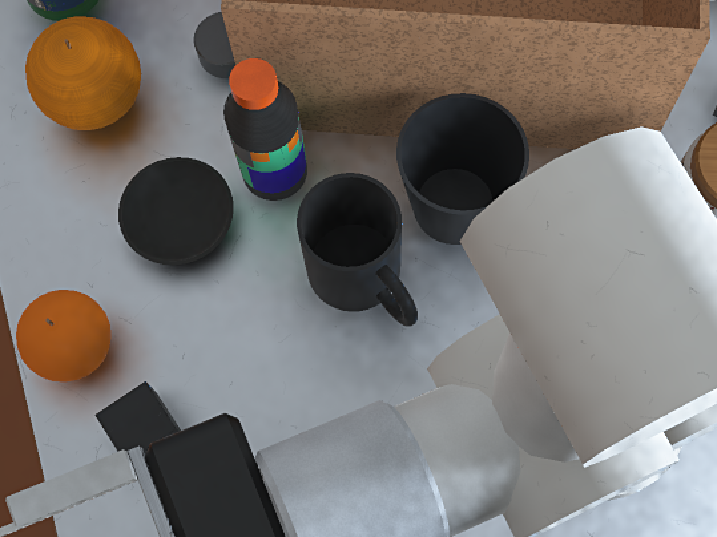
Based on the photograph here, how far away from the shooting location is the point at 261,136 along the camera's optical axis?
2.405ft

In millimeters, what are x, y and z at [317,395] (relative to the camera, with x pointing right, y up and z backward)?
(-29, -89, -786)

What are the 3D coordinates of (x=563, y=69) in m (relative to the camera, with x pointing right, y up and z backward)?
(0.134, 0.130, -0.728)

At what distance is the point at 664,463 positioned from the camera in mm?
488

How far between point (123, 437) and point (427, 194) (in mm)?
280

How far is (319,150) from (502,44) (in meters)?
0.19

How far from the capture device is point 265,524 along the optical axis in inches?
19.19

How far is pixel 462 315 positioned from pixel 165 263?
216mm

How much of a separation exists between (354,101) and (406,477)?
38.4 centimetres

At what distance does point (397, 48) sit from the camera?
721 mm

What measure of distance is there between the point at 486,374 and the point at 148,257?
0.37 meters

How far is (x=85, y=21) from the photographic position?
2.643 feet

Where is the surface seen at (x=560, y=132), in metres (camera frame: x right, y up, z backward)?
(0.148, 0.100, -0.815)

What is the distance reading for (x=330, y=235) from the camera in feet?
2.69

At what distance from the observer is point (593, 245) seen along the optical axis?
1.198ft

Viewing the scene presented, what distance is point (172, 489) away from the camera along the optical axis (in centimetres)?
48.4

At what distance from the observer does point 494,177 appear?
810mm
